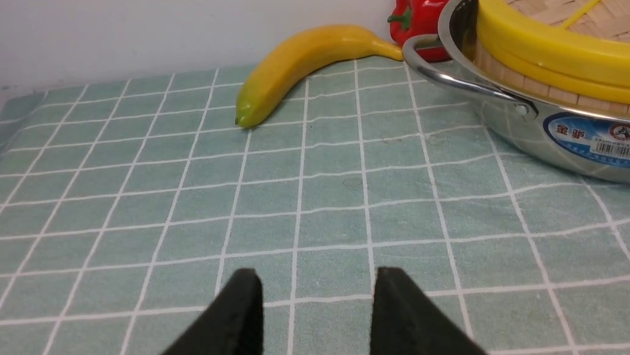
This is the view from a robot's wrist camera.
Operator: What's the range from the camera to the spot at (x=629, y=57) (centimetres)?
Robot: 28.0 centimetres
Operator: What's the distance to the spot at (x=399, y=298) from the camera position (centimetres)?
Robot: 10.0 centimetres
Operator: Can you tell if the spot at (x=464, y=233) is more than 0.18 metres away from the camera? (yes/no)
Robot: yes
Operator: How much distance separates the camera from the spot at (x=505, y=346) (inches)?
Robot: 11.0 inches
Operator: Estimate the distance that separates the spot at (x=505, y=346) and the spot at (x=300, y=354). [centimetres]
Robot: 10.3 centimetres
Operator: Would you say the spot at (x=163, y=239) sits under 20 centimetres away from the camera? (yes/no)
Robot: no
